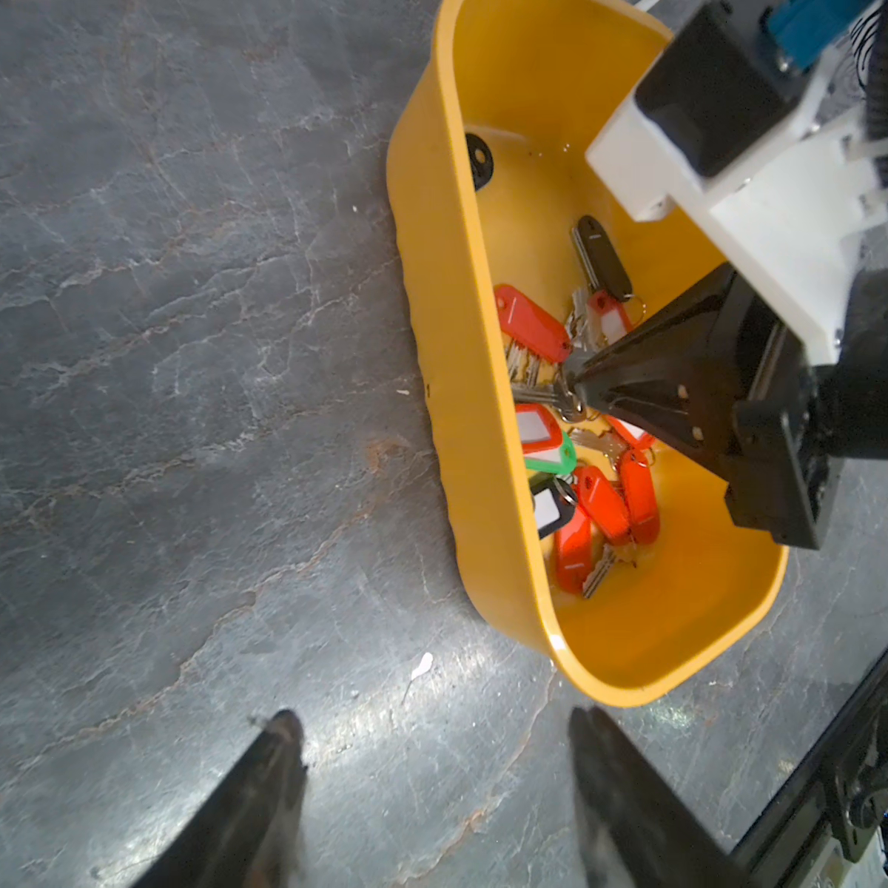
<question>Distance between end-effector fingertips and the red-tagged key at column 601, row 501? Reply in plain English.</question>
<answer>The distance from the fingertips to the red-tagged key at column 601, row 501 is 176 millimeters.</answer>
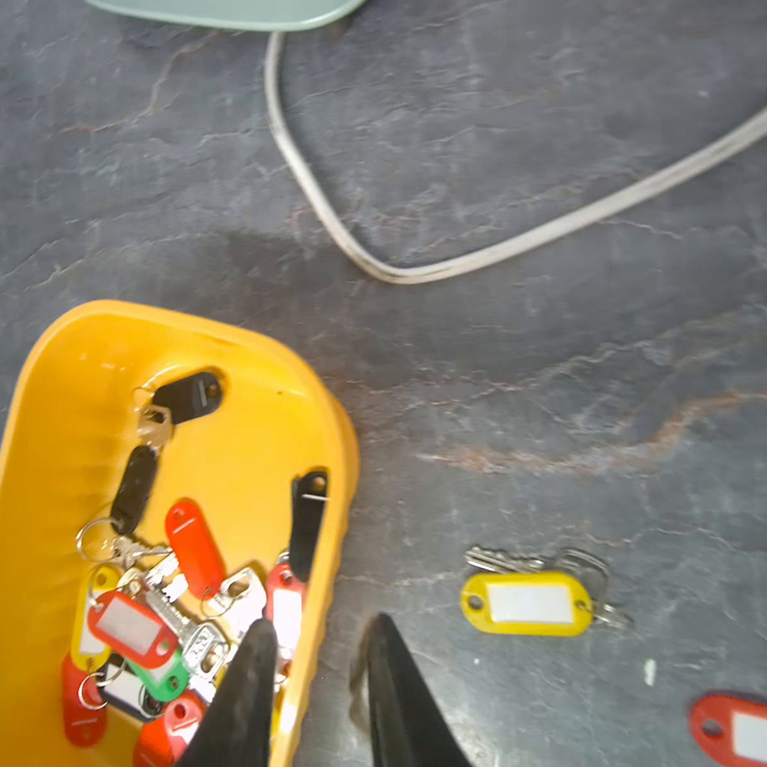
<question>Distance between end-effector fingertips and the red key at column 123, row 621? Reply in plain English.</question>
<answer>The distance from the fingertips to the red key at column 123, row 621 is 180 millimeters.</answer>
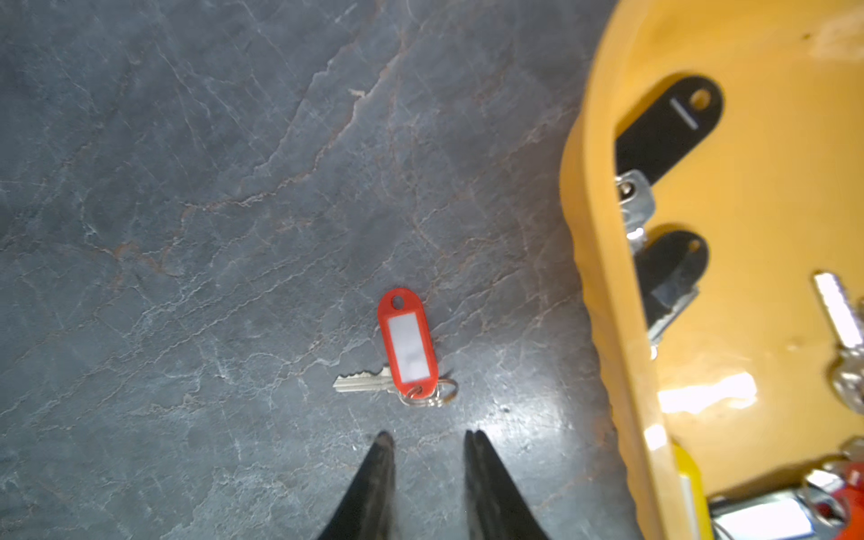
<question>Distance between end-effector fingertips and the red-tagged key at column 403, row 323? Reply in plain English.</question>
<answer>The distance from the fingertips to the red-tagged key at column 403, row 323 is 54 millimeters.</answer>
